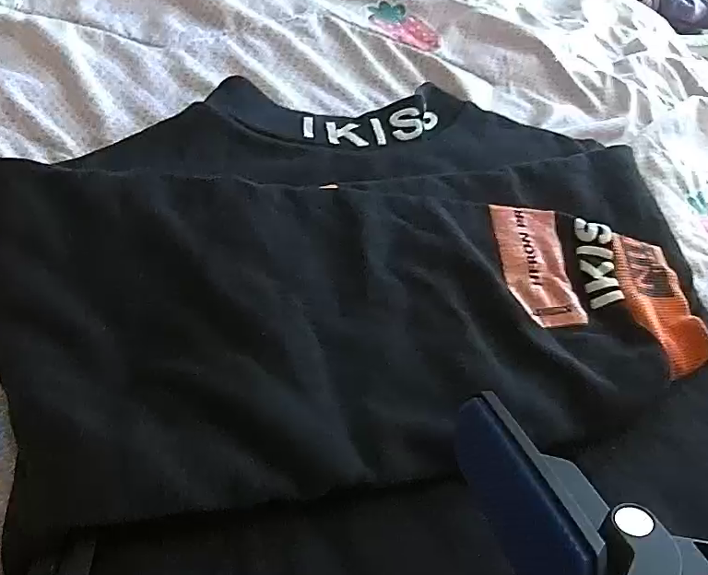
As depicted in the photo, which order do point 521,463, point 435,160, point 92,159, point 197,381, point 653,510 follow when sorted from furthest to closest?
point 435,160, point 92,159, point 653,510, point 197,381, point 521,463

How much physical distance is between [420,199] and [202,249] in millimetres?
114

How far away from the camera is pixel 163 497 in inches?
6.14

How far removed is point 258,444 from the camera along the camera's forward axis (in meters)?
0.177

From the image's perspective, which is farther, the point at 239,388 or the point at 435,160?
the point at 435,160

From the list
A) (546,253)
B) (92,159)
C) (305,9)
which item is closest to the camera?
(92,159)

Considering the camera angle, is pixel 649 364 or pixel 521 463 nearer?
pixel 521 463

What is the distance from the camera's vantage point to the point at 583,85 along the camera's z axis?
434 mm

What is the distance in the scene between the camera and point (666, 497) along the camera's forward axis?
218 millimetres

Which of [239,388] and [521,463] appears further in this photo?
[239,388]

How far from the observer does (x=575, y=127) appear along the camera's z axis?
1.301 feet

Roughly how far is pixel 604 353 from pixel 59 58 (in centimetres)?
33.5

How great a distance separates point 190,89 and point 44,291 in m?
0.173

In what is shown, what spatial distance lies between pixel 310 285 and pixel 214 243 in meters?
0.041

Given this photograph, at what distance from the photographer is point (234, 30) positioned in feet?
1.149

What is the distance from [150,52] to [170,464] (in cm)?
26.2

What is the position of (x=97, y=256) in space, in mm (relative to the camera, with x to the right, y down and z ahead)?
(-95, -11, 196)

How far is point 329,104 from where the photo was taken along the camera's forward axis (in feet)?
1.112

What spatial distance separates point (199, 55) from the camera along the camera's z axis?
1.072 ft

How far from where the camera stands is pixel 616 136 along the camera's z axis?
1.332ft

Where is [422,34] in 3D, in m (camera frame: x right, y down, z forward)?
(0.062, -0.196, 0.416)

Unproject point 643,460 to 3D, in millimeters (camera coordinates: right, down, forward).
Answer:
(137, 79, 230)

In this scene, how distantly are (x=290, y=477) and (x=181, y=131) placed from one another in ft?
0.571
